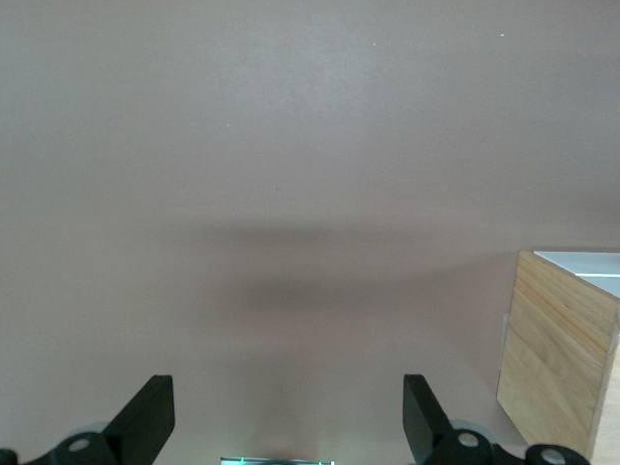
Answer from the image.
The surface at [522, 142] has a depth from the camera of 52.8 cm.
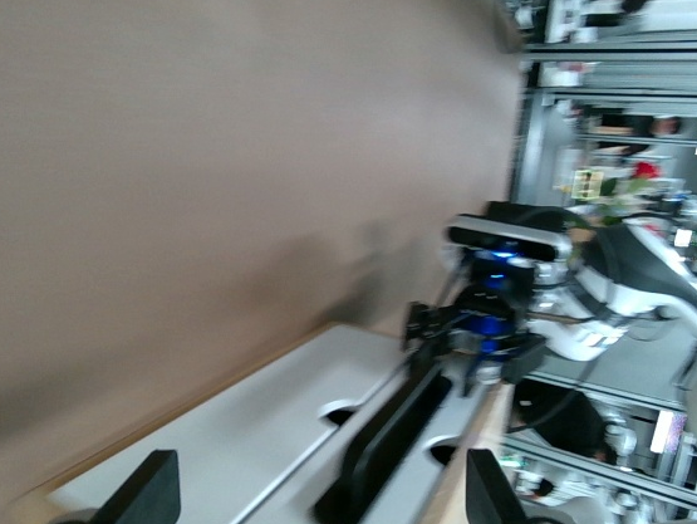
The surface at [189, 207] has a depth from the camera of 33.9 cm.
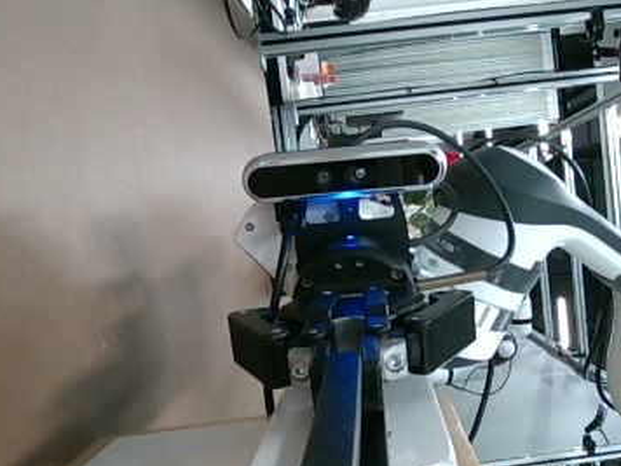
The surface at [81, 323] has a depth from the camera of 41.0 cm.
